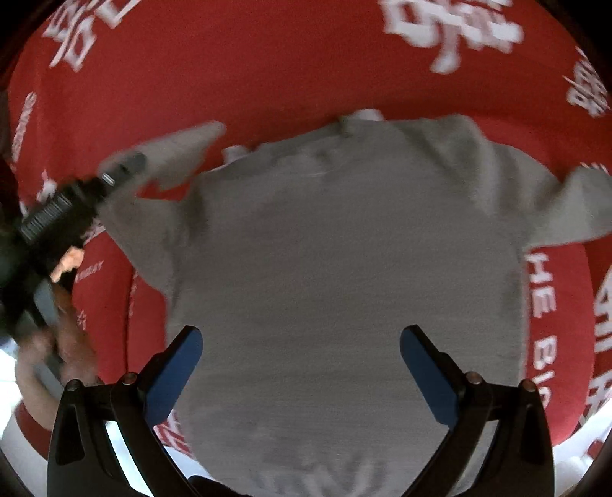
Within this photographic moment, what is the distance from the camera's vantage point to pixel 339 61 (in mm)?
181

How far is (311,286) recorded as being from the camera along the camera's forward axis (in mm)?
223

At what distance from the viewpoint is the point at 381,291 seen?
0.20 m

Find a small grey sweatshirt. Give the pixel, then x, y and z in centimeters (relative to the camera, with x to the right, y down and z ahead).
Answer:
(344, 249), at (4.1, -1.0, 22.2)

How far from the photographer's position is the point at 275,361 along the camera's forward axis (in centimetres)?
21.5

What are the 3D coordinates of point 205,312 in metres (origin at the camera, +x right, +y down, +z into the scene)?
(-0.113, 0.063, 0.258)

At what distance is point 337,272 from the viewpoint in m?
0.22

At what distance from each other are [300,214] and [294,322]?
113 mm

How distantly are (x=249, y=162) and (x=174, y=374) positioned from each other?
28.5 cm

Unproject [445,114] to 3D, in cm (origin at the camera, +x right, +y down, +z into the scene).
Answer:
(19.2, -19.2, 22.5)

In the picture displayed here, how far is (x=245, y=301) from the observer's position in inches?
9.58

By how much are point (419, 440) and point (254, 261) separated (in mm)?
252

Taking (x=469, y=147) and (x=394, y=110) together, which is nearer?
(x=469, y=147)

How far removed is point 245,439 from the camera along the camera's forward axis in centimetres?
20.4

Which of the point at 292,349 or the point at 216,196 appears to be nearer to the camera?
the point at 292,349

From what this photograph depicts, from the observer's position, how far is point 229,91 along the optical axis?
0.21 metres

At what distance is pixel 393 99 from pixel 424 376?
0.29 metres

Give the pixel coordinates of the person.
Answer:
[37,390]
